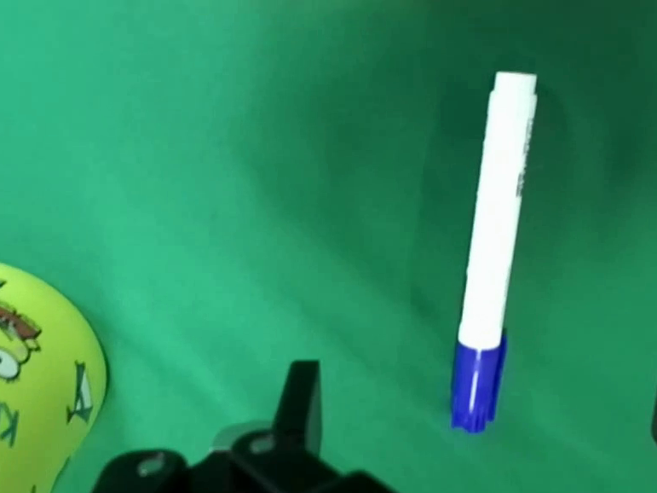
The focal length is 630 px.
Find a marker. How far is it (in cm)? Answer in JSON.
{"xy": [510, 112], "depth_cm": 19.8}
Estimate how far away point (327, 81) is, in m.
0.20
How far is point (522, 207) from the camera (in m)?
0.23
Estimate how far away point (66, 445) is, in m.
0.20
